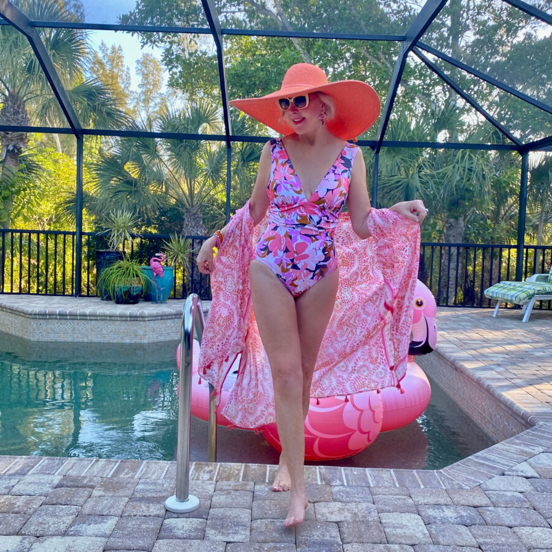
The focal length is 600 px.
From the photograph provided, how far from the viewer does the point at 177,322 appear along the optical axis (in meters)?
6.64

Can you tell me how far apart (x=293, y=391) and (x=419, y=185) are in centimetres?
886

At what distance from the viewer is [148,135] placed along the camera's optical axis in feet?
24.9

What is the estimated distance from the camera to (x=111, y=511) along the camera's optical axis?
6.71ft

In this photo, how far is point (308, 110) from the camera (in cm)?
213

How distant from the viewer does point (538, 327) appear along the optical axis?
6488mm

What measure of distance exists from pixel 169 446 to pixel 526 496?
208 cm

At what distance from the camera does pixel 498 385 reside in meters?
3.77

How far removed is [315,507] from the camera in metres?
2.13

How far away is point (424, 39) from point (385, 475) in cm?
529

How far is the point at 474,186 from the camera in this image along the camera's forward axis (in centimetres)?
1076

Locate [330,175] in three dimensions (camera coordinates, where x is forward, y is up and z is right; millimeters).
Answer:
(2104, 353, 191)

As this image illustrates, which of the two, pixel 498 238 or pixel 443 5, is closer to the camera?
pixel 443 5

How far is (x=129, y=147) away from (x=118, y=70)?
17.5 ft

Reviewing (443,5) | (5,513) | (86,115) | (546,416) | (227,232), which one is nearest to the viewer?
(5,513)

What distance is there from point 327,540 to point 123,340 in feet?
15.8

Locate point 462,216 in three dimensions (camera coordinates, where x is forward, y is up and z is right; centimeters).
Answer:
(1176, 117, 367)

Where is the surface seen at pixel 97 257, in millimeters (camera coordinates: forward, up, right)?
(7776, 239, -2286)

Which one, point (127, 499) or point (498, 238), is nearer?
point (127, 499)

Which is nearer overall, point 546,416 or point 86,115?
point 546,416

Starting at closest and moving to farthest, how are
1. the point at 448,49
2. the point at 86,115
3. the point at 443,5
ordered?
the point at 443,5 < the point at 448,49 < the point at 86,115

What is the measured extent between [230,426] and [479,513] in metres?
1.12

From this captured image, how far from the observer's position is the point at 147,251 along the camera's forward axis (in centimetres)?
864
